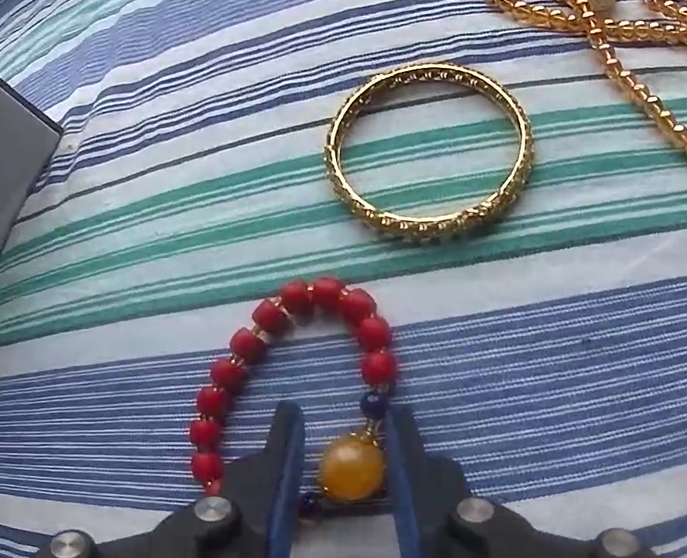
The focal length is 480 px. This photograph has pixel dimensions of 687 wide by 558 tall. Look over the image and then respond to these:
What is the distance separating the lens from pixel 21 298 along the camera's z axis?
0.602ft

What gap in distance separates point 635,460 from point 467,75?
0.134 m

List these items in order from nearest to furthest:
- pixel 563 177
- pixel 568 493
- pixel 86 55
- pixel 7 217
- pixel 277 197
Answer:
pixel 568 493, pixel 563 177, pixel 277 197, pixel 7 217, pixel 86 55

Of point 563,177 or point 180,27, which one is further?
point 180,27

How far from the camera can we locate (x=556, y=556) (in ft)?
0.220

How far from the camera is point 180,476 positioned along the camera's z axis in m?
0.138

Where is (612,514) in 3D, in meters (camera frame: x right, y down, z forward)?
(0.072, 0.062, 0.102)

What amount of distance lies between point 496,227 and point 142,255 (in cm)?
12.5

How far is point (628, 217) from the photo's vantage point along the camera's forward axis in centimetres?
12.6

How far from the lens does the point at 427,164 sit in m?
0.150

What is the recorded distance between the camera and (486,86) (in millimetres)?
151

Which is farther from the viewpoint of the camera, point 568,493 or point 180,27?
point 180,27

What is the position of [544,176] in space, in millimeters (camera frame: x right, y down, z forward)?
(62, -32, 138)

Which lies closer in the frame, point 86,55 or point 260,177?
point 260,177

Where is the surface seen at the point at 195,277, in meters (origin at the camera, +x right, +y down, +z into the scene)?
(-0.051, -0.001, 0.160)

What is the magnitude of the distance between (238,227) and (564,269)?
0.106 meters

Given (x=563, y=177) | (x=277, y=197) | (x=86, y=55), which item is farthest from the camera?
(x=86, y=55)

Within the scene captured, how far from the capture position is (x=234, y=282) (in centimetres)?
15.5

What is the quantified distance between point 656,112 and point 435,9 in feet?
0.313

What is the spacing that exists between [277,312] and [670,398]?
11.7cm

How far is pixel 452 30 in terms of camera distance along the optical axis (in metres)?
0.165

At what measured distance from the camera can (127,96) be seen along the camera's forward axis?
0.674 feet

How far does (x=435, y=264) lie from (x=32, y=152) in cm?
20.0
